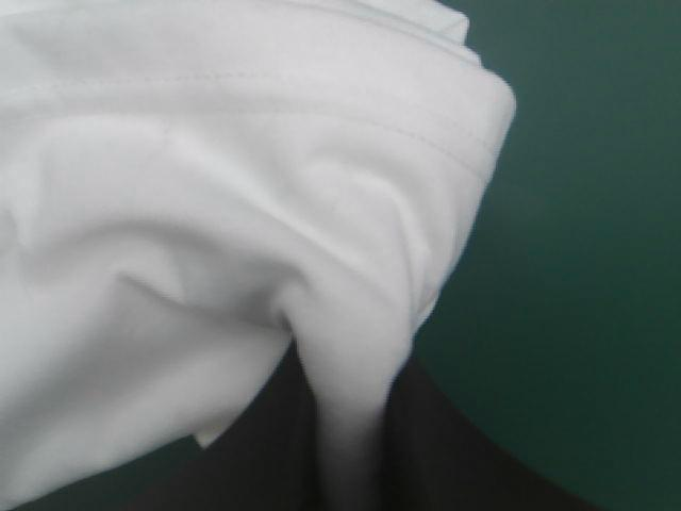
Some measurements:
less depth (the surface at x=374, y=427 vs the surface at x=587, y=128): the surface at x=374, y=427
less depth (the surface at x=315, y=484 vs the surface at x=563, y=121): the surface at x=315, y=484
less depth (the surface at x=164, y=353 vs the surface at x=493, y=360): the surface at x=164, y=353
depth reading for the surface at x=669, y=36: 6.5 inches
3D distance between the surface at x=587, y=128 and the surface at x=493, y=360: 3.3 inches
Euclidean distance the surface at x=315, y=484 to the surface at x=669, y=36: 6.5 inches
